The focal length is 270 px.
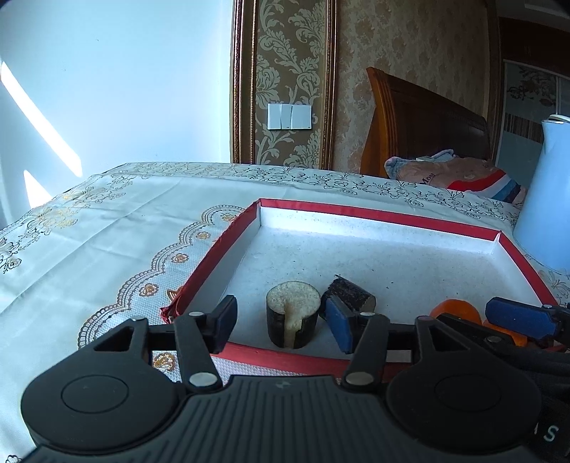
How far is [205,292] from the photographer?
0.192 metres

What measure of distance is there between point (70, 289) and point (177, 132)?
0.684 m

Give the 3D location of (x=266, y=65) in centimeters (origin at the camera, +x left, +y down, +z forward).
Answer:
(5.2, -55.5, 73.4)

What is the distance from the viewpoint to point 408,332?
9.1 cm

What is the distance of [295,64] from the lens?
0.782 meters

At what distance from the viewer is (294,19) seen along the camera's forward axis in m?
0.694

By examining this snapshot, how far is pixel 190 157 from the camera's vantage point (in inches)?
31.54

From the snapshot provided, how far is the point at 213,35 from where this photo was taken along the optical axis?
0.632 m

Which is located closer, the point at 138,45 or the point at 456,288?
the point at 456,288

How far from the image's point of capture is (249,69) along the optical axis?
2.327 ft

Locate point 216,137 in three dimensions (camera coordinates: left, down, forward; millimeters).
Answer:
(211, -318, 795)

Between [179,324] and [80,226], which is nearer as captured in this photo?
[179,324]

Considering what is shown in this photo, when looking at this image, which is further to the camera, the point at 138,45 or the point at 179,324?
the point at 138,45

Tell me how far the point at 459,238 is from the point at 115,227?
1.447 feet

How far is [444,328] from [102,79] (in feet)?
3.000

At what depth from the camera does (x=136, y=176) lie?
19.61 inches

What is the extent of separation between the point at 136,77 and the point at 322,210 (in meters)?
0.732

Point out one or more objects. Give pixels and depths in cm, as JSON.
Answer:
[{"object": "tablecloth", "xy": [106, 221], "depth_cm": 32.2}, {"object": "red-rimmed tray", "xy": [374, 213], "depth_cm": 28.6}]
